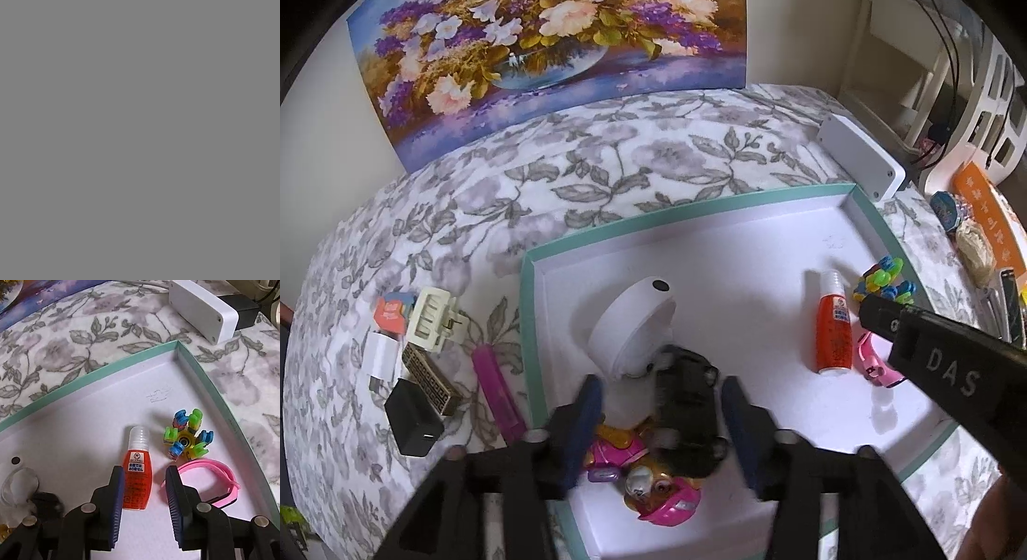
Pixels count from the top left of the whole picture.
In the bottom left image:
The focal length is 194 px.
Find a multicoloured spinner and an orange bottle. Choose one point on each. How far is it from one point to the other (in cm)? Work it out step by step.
Multicoloured spinner: pixel (186, 438), depth ≈ 15.6 cm
Orange bottle: pixel (137, 476), depth ≈ 15.7 cm
Gap in the image plane ≈ 5.1 cm
Depth gap = 15.7 − 15.6 = 0.1 cm
Straight-line distance = √(gap in the image plane² + depth gap²) = √(5.1² + 0.1²) = 5.1 cm
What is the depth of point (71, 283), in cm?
30.1
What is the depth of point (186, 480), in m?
0.169
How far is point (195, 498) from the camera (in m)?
0.085
